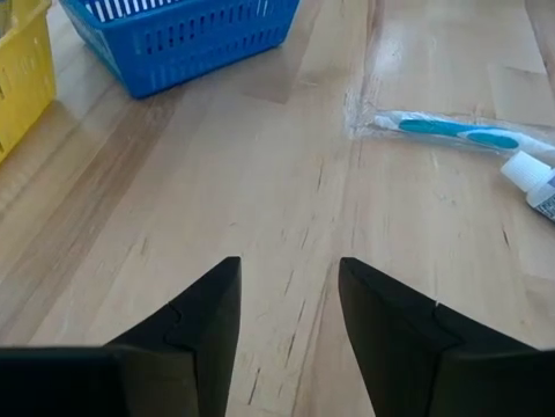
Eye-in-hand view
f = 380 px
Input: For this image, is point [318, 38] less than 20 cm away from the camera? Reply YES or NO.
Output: NO
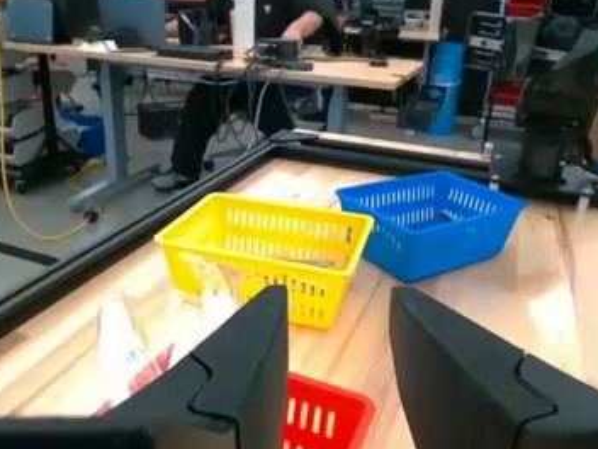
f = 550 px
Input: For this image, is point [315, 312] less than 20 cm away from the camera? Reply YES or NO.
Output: NO
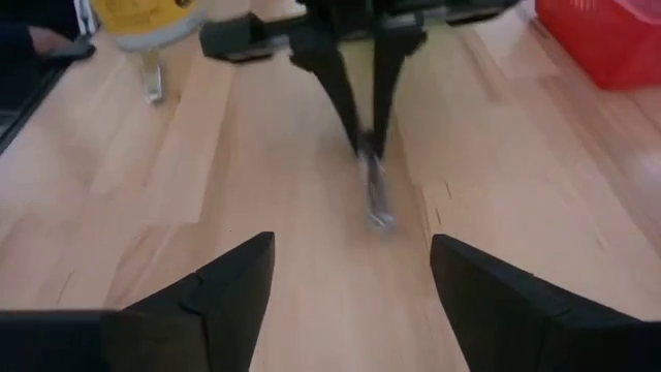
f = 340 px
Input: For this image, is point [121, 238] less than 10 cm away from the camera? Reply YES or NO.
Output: NO
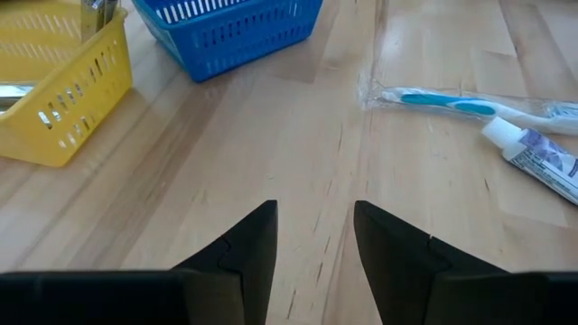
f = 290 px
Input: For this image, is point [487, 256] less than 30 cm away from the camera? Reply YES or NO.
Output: YES
